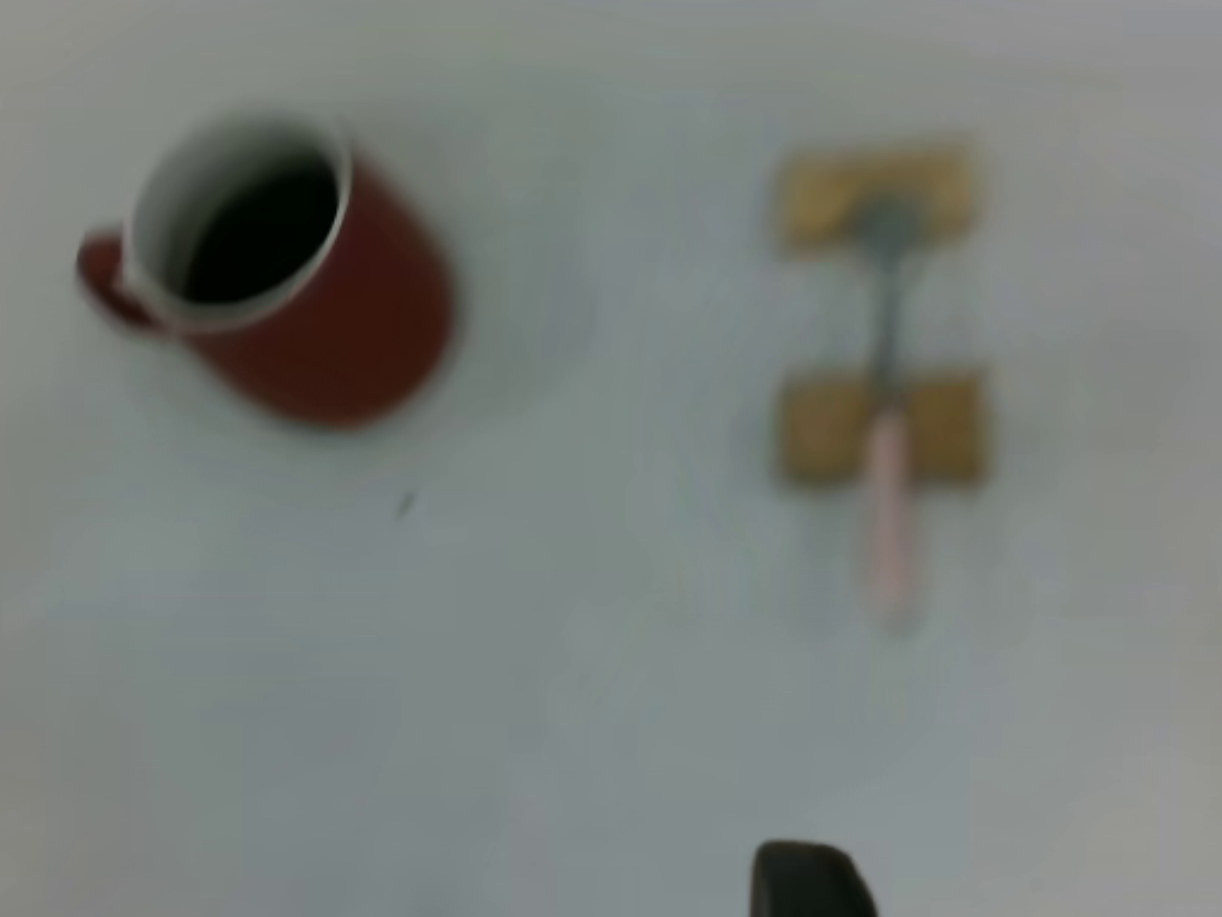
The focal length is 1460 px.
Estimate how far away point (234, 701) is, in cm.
50.5
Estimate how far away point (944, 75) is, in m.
0.50
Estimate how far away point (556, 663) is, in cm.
47.1
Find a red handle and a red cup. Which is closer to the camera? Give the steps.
Red handle: pixel (99, 261), depth ~ 53.6 cm
Red cup: pixel (328, 338), depth ~ 47.1 cm
Comparison: 47.1 < 53.6
Answer: red cup
